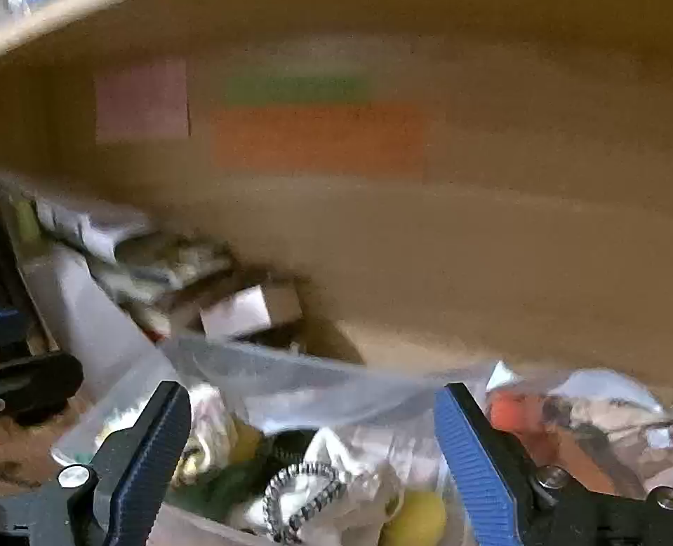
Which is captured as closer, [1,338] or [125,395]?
[1,338]

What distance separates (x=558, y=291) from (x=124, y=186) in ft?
1.559

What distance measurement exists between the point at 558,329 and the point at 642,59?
9.61 inches

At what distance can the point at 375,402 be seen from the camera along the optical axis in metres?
0.345

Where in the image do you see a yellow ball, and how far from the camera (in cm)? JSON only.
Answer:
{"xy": [417, 524], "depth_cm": 22.0}

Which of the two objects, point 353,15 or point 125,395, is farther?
point 125,395

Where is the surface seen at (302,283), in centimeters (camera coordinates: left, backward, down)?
(3.3, -42.8, 1.0)

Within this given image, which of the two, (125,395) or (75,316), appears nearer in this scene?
(125,395)

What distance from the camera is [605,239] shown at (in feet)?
1.011

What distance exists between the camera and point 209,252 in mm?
420

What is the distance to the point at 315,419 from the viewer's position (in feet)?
1.165

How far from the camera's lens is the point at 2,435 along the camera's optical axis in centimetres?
31.0

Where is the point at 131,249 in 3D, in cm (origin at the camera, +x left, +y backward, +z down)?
(18.6, -36.4, -2.2)

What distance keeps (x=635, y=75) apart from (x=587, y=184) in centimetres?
10.1

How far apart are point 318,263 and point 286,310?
55mm

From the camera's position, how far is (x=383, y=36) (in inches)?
12.29

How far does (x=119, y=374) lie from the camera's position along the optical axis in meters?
0.350

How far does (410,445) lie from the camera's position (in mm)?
333
